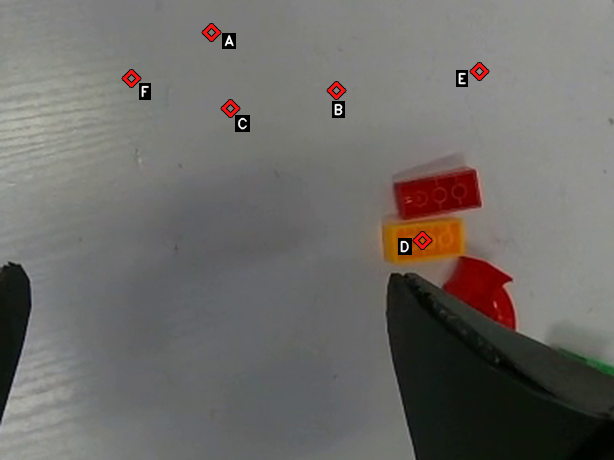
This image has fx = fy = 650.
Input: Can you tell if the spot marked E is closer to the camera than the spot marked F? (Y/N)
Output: N
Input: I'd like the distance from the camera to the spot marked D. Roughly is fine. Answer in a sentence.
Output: The spot marked D is at a depth of 28 centimetres.
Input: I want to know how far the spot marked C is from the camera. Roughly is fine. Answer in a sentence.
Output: Relative to the camera, the spot marked C sits at a depth of 26 centimetres.
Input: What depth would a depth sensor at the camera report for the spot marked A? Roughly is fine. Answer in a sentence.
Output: In camera coordinates, the spot marked A has a depth of 25 centimetres.
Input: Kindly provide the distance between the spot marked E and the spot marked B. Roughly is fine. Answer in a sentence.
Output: The spot marked B lies at a distance from the spot marked E of about 7 centimetres.
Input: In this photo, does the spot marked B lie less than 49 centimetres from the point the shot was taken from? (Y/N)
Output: Y
